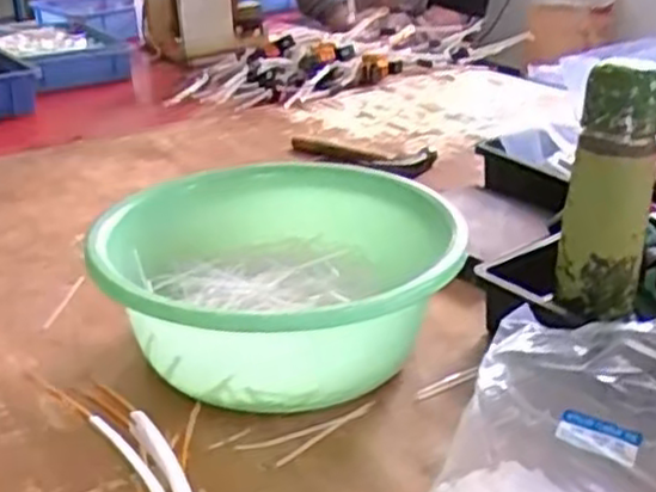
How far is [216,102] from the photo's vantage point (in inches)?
60.65

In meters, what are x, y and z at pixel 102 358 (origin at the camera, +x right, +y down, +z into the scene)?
(-0.200, 0.100, 0.778)

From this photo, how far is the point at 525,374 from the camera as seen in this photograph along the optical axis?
0.644m

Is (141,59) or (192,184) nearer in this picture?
(192,184)

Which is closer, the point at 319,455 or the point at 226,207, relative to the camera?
the point at 319,455

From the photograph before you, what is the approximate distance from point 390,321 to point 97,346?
0.978 feet

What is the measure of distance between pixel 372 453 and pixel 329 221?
27.8cm

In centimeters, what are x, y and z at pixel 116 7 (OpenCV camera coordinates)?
(-49.6, -55.9, 206.0)

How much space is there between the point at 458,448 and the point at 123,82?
129.0 centimetres

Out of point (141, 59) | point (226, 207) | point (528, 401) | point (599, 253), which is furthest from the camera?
point (141, 59)

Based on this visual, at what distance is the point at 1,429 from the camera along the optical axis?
698 mm

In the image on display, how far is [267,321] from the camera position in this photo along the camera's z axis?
0.614 meters

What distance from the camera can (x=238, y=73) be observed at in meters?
1.514

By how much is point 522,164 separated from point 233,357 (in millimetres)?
564

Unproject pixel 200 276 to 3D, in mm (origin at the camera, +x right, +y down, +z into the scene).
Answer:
(-119, 28, 816)

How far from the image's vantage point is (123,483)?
63.0 centimetres

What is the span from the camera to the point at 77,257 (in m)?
0.972

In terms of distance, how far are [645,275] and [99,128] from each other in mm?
1090

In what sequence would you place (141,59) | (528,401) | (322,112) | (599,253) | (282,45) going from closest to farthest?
(528,401), (599,253), (322,112), (282,45), (141,59)

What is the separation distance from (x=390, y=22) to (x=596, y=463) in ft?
4.523

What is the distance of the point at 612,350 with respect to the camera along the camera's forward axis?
2.151ft

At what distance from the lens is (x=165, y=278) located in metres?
0.802
